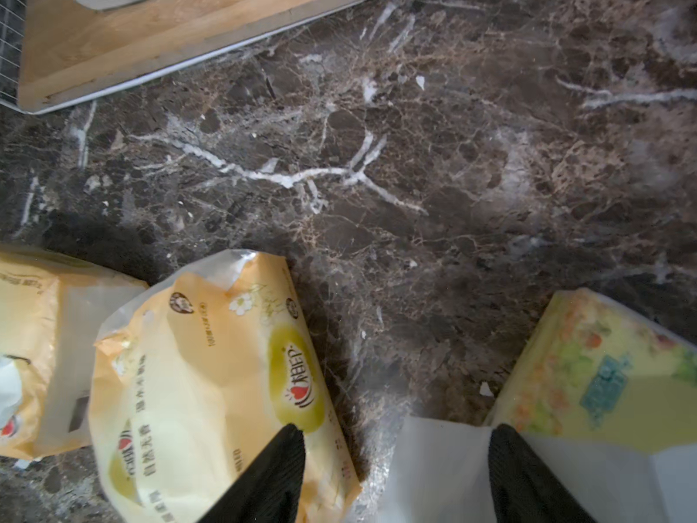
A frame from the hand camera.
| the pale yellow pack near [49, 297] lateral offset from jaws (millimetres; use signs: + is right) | -175 |
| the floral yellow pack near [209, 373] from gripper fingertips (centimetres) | 8 |
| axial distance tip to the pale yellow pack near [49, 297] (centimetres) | 6 |
